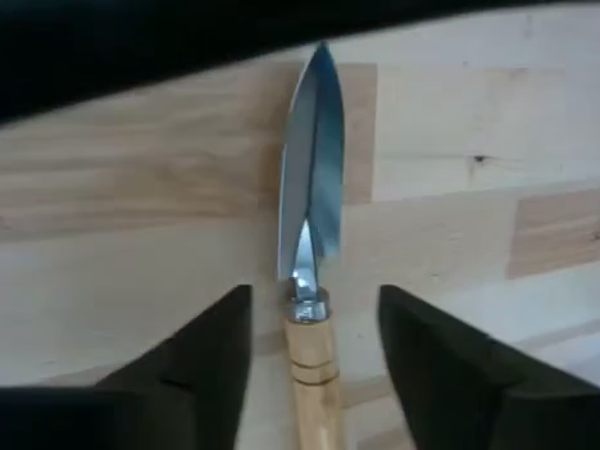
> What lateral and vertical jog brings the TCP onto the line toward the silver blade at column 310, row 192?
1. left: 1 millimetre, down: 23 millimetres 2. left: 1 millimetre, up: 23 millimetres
2. left: 1 millimetre, up: 23 millimetres
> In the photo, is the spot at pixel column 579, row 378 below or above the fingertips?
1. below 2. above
1. below
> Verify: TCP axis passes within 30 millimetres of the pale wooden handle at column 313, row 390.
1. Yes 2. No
2. No
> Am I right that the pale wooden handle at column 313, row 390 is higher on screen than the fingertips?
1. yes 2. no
2. no
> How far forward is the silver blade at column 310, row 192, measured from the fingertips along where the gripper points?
29 millimetres
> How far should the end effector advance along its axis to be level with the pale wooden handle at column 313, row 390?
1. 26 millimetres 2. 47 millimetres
1. 26 millimetres
